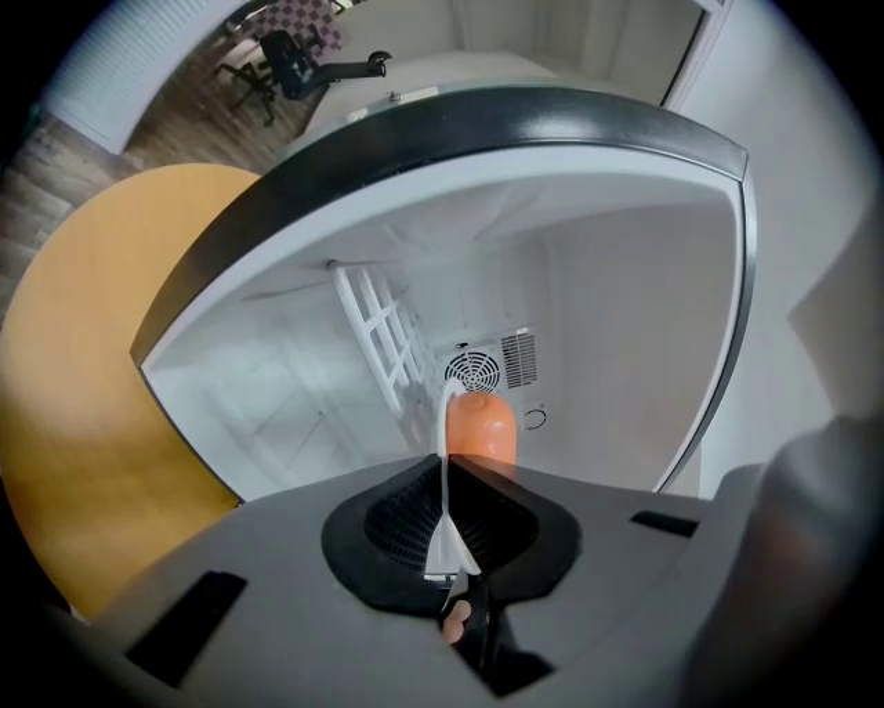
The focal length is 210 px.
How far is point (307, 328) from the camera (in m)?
0.273
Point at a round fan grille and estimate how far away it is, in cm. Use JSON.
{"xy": [477, 369], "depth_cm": 29.5}
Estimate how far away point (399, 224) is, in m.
0.065
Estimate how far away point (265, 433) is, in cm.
19.7
